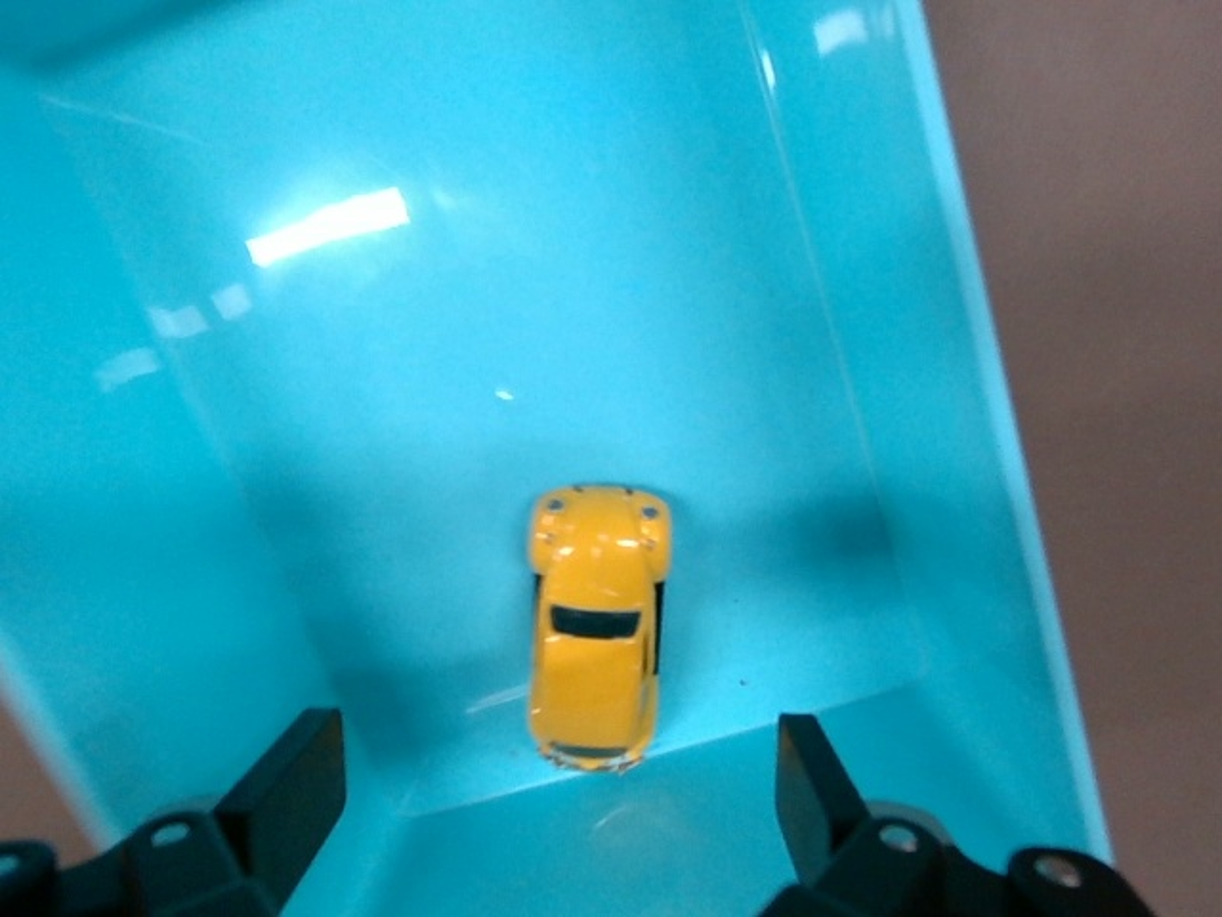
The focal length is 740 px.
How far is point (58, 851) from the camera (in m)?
0.314
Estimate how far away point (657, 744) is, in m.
0.291
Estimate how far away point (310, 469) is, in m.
0.263
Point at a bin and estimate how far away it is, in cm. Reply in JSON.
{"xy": [363, 276], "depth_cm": 24.5}
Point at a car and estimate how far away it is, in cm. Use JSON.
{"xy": [600, 539], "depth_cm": 24.2}
